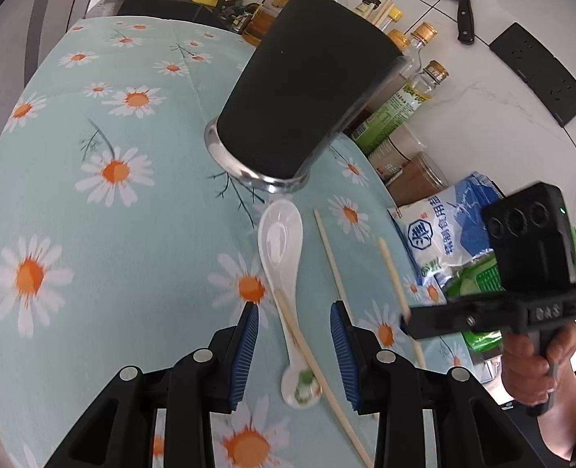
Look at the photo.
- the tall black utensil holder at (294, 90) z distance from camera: 6 in
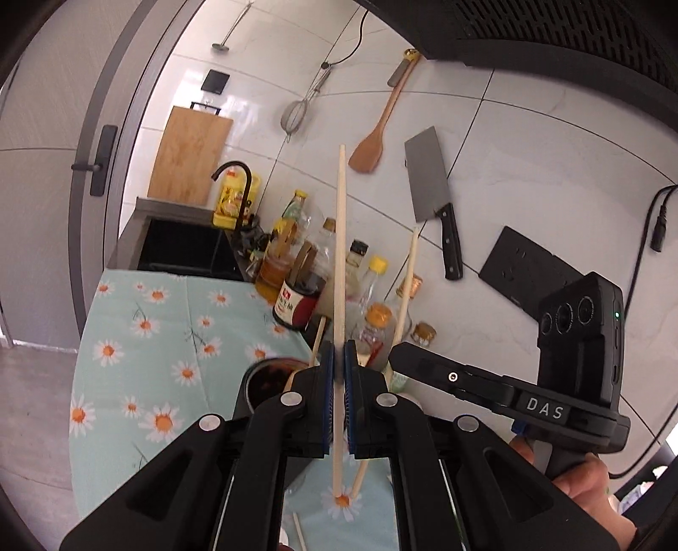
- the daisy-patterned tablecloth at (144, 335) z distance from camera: 14 in
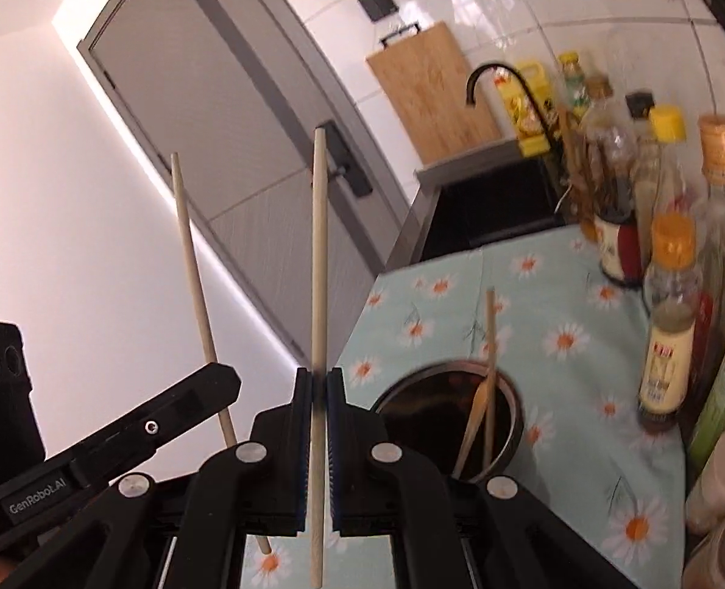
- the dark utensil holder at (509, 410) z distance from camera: 8 in
